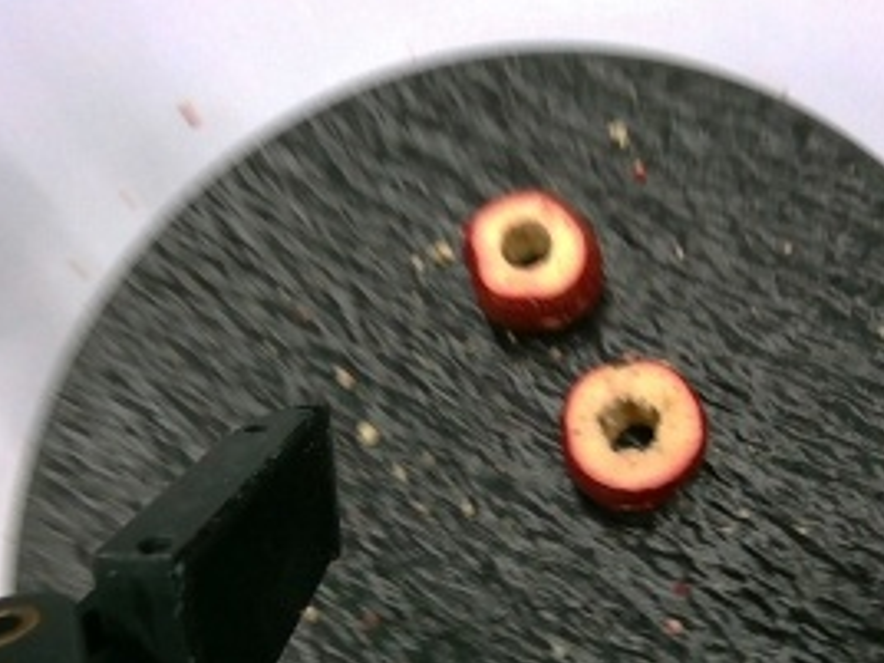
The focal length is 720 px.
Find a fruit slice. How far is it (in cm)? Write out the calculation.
Location: (532, 245)
Edges: (515, 193), (552, 326)
Size in pixels = sqrt((552 - 515)**2 + (326 - 193)**2) = 138 px
Actual size ~ 3.0 cm
Depth = focal length * actual size / size in pixels = 720 * 3.0 / 138 = 15.7 cm
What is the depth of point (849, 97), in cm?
18.6
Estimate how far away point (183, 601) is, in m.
0.063
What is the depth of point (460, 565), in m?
0.151
